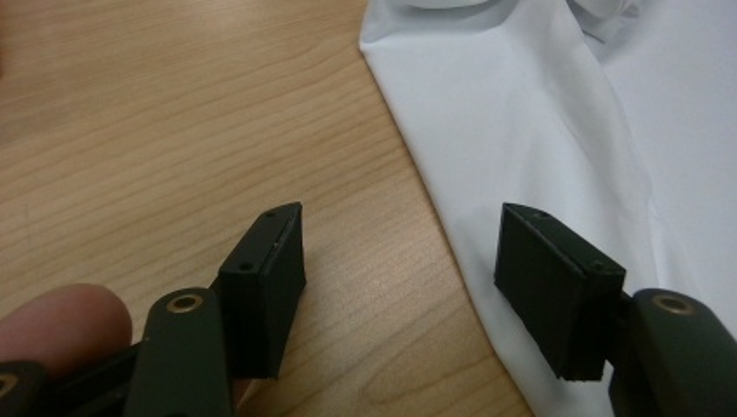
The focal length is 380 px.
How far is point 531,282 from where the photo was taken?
8.0 cm

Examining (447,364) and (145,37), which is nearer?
(447,364)

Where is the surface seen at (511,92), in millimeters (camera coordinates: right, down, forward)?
(57, -46, 149)

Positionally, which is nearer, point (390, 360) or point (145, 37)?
point (390, 360)

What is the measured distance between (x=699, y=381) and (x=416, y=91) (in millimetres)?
124

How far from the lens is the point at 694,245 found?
0.115 meters

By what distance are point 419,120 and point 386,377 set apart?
3.53 inches

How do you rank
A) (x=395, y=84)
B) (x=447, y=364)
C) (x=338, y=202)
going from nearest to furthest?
(x=447, y=364) → (x=338, y=202) → (x=395, y=84)

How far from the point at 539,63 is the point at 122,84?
0.559 feet

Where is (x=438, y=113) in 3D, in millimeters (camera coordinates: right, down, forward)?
(27, -36, 143)

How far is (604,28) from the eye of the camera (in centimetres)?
16.8

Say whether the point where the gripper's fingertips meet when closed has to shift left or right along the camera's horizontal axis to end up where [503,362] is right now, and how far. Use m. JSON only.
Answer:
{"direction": "right", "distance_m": 0.025}

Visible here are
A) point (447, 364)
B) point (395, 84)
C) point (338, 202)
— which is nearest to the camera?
point (447, 364)

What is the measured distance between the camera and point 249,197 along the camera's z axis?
0.124 meters

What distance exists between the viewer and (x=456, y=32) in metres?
0.167

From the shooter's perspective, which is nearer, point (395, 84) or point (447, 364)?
point (447, 364)

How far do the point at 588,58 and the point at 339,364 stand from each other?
0.484ft

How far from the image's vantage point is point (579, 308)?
0.221 ft

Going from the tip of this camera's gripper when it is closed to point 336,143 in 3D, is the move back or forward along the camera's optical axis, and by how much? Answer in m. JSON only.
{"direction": "forward", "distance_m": 0.023}

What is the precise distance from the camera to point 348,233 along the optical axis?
4.63 inches

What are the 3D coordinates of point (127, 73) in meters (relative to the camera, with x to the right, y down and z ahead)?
(-0.100, -0.056, 0.155)

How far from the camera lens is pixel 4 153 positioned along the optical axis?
0.132 meters

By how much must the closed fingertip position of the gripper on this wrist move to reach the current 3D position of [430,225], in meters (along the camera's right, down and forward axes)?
(0.010, -0.002, 0.006)

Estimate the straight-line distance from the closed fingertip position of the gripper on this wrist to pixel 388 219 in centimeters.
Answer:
0.8

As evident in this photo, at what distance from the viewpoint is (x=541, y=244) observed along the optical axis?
77mm

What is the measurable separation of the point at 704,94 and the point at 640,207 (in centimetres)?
8.5
